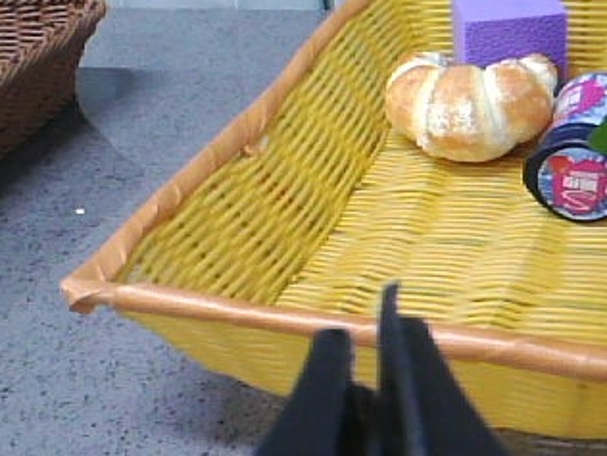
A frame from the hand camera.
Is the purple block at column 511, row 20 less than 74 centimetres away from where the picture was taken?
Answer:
yes
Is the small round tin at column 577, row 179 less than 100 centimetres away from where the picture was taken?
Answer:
yes
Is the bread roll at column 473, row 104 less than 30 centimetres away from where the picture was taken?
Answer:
no
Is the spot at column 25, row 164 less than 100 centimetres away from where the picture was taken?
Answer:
yes
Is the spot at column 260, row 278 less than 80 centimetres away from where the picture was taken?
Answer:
yes
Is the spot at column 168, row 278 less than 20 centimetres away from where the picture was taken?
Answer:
no
